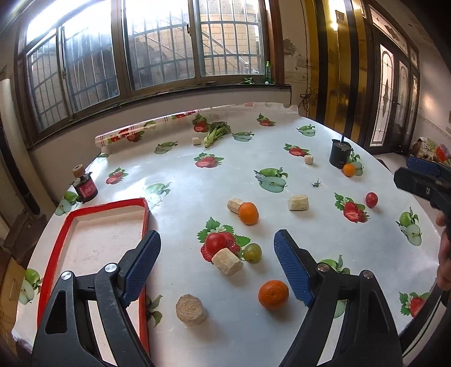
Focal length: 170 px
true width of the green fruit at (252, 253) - 2.7 cm
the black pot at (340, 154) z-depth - 36.4 cm
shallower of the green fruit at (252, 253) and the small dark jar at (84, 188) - The green fruit
